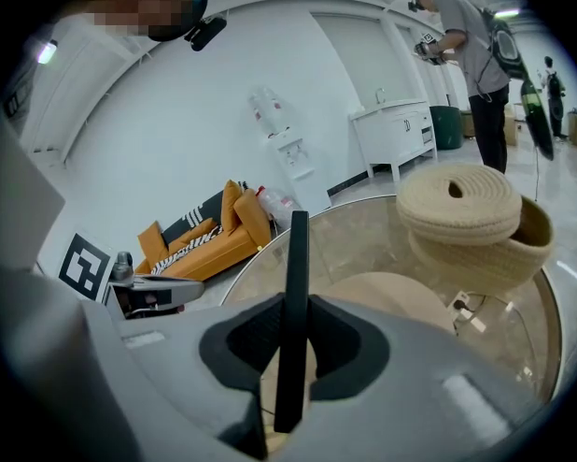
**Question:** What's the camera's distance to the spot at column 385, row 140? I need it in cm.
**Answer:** 112.2 centimeters

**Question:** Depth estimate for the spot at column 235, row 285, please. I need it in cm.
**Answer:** 34.8 centimeters

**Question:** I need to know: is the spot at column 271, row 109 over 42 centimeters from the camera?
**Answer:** yep

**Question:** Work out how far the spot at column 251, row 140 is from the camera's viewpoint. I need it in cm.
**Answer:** 128.9 centimeters

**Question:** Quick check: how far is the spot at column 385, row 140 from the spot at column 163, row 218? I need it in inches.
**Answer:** 105.7 inches

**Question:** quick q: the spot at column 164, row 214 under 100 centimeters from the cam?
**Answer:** nope

